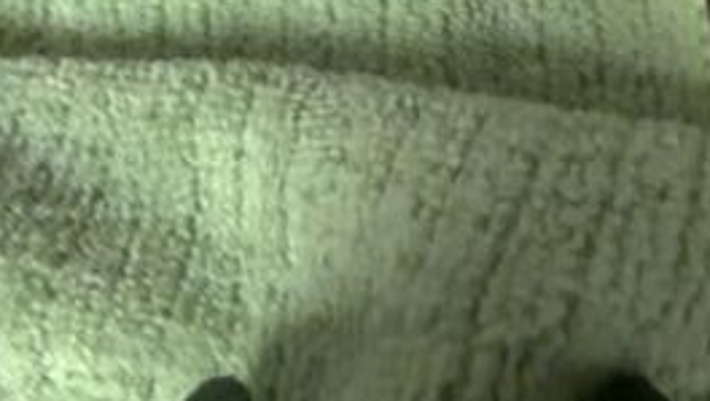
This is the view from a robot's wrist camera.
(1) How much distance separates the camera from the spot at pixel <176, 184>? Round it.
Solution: 12 centimetres
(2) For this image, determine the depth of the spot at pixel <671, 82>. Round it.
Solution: 11 centimetres
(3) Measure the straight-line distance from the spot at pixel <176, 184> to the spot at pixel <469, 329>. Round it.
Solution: 5 centimetres
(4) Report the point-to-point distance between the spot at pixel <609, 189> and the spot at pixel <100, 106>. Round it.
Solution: 7 centimetres
